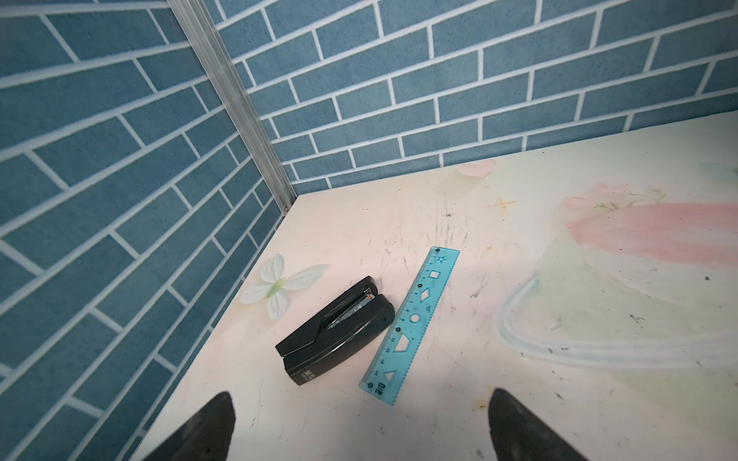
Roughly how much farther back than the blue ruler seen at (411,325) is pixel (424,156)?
Around 0.201 m deeper.
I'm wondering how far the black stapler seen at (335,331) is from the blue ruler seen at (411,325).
About 0.066 m.
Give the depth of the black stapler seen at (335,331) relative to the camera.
I'd estimate 0.216 m.
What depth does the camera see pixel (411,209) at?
Around 0.355 m.
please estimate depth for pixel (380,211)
The depth is 0.375 m.
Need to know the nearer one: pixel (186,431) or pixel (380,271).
Should be pixel (186,431).
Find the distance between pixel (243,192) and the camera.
Roughly 0.454 m.
